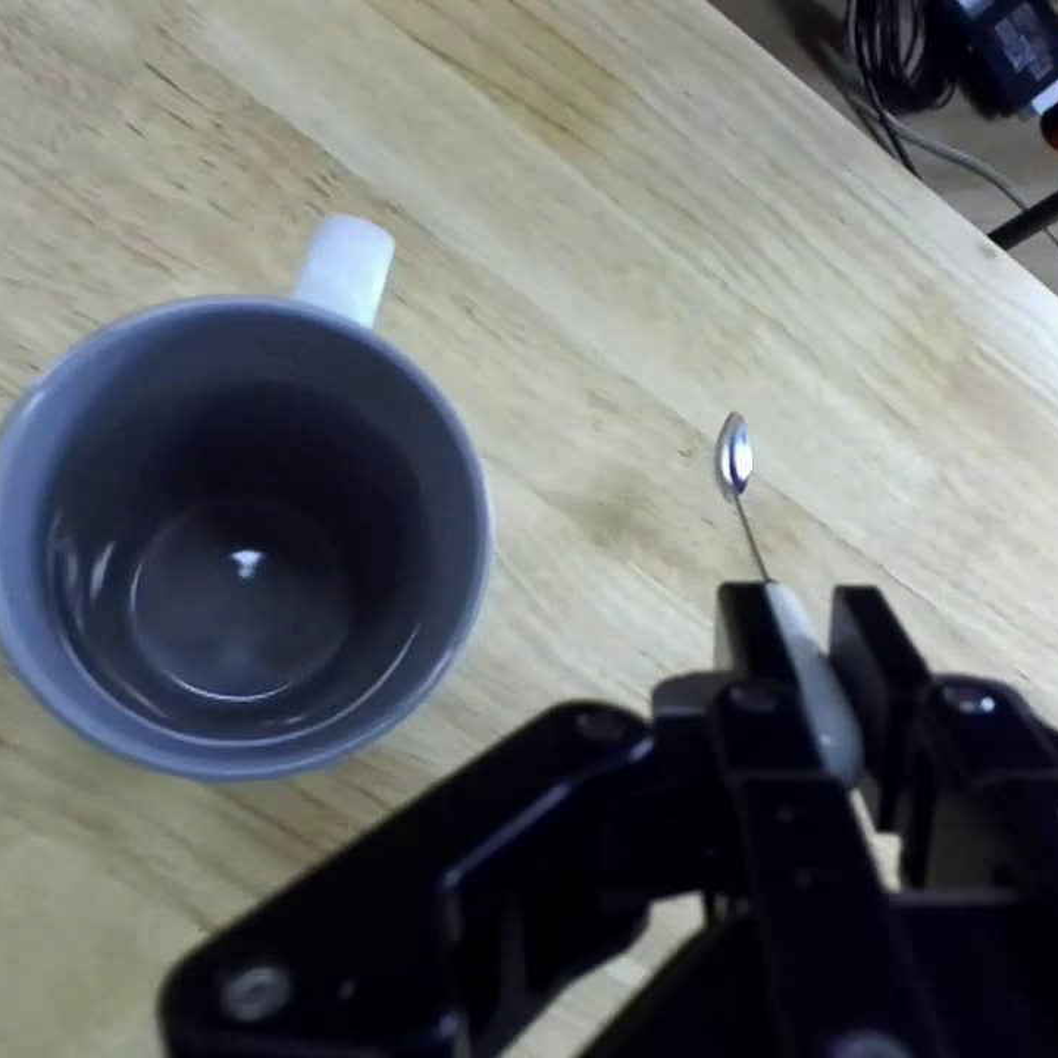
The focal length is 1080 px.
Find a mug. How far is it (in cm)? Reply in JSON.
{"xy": [231, 501], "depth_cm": 30.1}
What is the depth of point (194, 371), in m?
0.208
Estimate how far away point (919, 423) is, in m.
0.392
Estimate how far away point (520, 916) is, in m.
0.106
